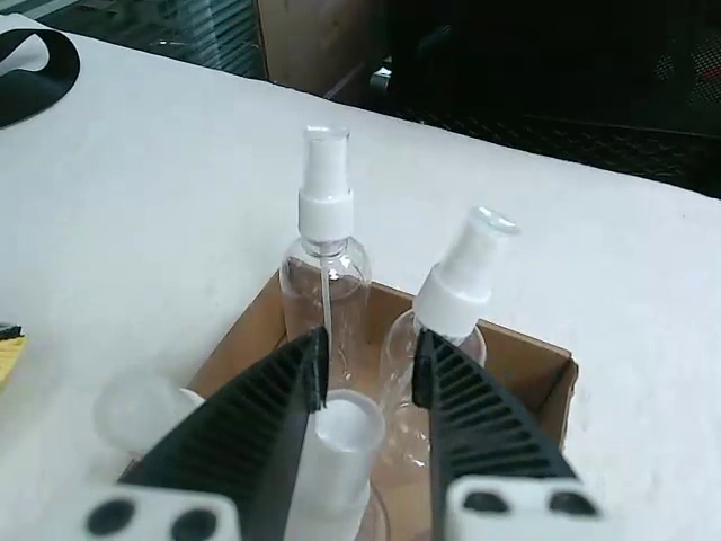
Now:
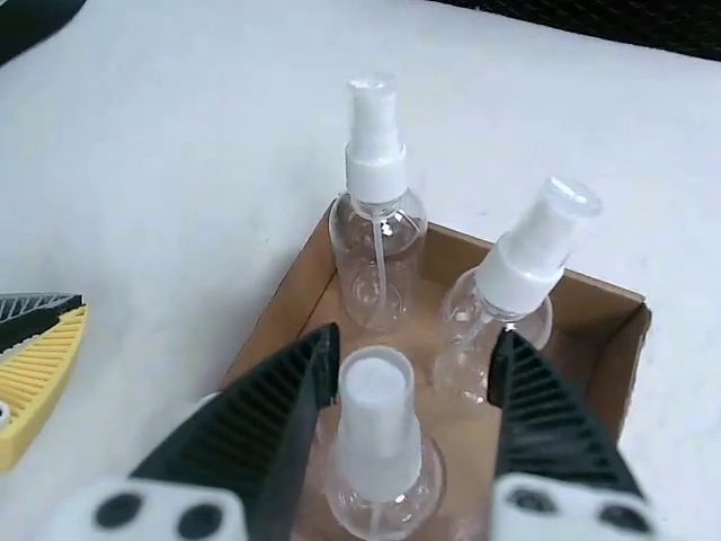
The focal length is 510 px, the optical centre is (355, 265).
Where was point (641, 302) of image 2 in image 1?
[569, 357]
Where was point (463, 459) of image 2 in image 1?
[406, 524]
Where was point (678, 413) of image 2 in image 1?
[615, 476]
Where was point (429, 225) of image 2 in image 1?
[372, 284]
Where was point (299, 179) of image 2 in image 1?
[254, 252]
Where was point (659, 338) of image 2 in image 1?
[592, 405]
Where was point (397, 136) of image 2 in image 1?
[345, 180]
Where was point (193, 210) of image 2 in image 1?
[145, 276]
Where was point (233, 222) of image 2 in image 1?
[185, 288]
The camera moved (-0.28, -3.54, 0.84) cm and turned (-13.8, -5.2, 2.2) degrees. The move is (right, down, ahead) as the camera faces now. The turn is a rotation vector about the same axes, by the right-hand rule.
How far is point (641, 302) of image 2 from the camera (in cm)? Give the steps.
Match in image 1: (569, 357)
Lens distortion: small
Corrected for the turn = (569, 357) rotated by (13.8, 5.2, -2.2) degrees = (624, 225)
Disparity in y = 225 - 302 = -77 px
Pixels from centre = 225 - 265 = -40 px
Depth = (focal length * move down - pixels from centre * move ahead) / disparity = (510 * (-3.54) - (-40) * 0.84) / (-77) = (-1805.4 - (-33.6)) / (-77) = -1771.8 / (-77) = 23.0 cm
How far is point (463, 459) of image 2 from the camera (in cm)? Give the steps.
Match in image 1: (406, 524)
Lens distortion: small
Corrected for the turn = (406, 524) rotated by (13.8, 5.2, -2.2) degrees = (454, 383)
Disparity in y = 383 - 459 = -76 px
Pixels from centre = 383 - 265 = 118 px
Depth = (focal length * move down - pixels from centre * move ahead) / disparity = (510 * (-3.54) - 118 * 0.84) / (-76) = (-1805.4 - 99.12) / (-76) = -1904.52 / (-76) = 25.1 cm
